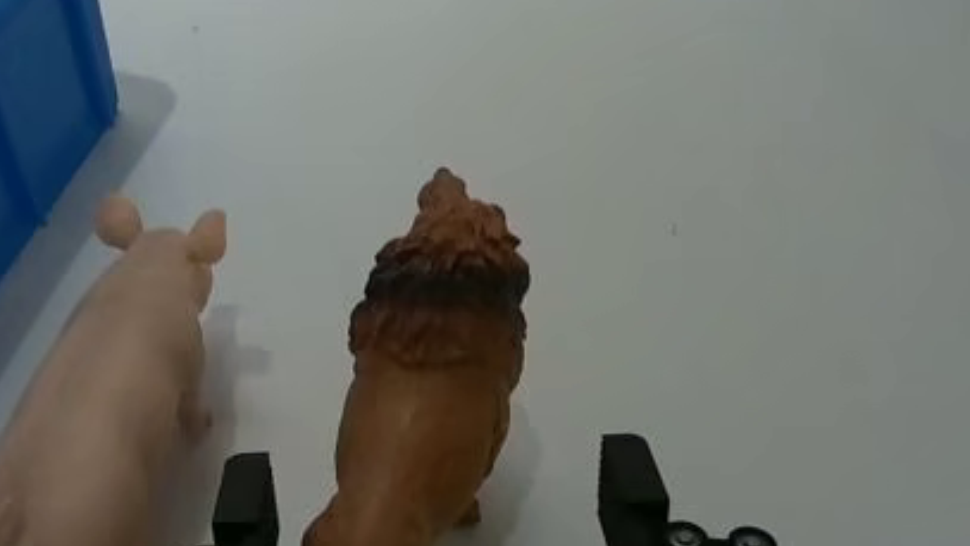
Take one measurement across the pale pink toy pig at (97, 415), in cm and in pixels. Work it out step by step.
Physical span ≈ 2.9 cm
Endpoints: (30, 385), (171, 449)
Span in the image = √((171 - 30)² + (449 - 385)²) = 155 px
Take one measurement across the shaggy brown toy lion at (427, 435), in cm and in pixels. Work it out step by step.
Physical span ≈ 2.9 cm
Endpoints: (342, 417), (495, 451)
Span in the image = √((495 - 342)² + (451 - 417)²) = 157 px
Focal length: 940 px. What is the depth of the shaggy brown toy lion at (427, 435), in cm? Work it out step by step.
Distance = focal length · physical span / span in the image = 940 · 2.9 / 157 = 17.4 cm
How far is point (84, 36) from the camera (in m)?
0.28
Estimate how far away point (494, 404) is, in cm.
17.6
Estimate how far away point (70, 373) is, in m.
0.18
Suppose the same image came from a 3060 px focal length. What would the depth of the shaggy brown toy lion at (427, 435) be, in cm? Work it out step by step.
Distance = focal length · physical span / span in the image = 3060 · 2.9 / 157 = 56.5 cm
